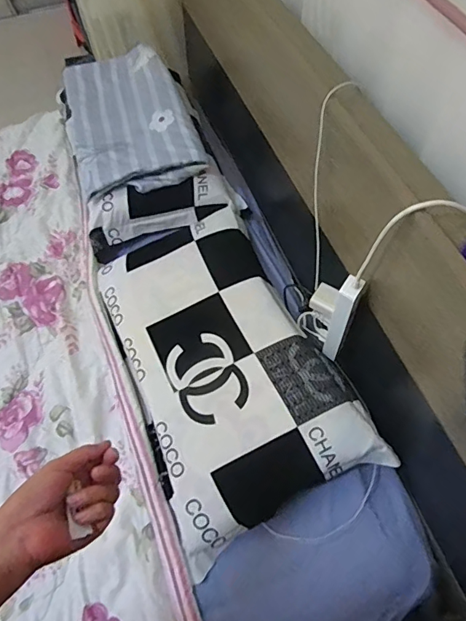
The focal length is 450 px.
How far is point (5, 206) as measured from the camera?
1.224 metres

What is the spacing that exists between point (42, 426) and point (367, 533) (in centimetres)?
62.2

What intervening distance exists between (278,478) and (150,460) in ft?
0.806

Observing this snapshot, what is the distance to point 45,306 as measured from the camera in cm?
106.1

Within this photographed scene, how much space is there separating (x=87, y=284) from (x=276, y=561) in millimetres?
674

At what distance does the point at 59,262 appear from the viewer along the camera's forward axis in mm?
1115

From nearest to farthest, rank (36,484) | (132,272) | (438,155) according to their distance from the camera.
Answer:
(36,484)
(438,155)
(132,272)

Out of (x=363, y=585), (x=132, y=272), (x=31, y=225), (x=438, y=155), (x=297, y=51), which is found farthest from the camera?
(x=31, y=225)

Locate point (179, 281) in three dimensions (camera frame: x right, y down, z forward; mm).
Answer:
(-107, -64, 956)

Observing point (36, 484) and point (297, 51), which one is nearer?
point (36, 484)

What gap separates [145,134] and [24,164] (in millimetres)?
400

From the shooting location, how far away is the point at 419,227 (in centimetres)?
54.0

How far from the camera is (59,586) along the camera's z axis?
809 millimetres

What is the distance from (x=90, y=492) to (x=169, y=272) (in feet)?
1.916

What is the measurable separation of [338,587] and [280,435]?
24.4cm

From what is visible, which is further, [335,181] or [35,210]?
[35,210]

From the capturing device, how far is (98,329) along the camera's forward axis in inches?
38.87

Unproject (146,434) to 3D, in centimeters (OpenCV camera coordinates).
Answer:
(-15.8, 22.7, 90.4)

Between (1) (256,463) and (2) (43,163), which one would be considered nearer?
(1) (256,463)

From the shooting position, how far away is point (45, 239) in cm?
115.2

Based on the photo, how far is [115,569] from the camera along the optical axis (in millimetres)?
800

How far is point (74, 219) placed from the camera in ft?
3.766

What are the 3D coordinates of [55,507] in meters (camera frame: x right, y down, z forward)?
(-0.155, 0.171, 0.441)
